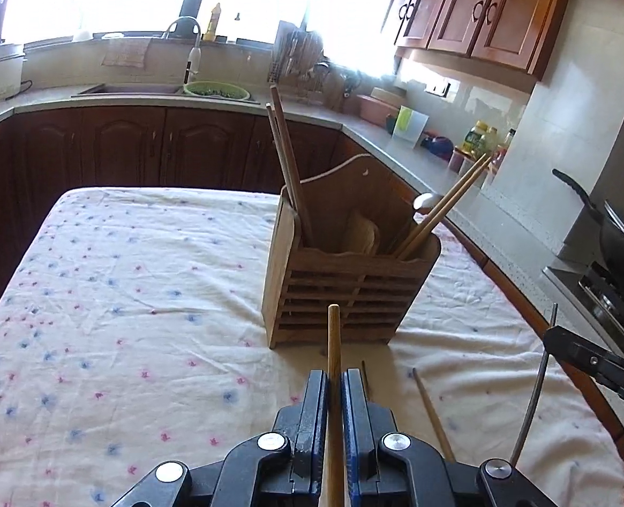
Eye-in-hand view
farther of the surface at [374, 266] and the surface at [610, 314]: the surface at [610, 314]
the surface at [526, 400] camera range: 326 mm
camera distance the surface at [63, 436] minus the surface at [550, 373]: -204 mm
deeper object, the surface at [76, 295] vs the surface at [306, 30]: the surface at [306, 30]
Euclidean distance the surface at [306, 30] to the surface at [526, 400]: 1698 mm
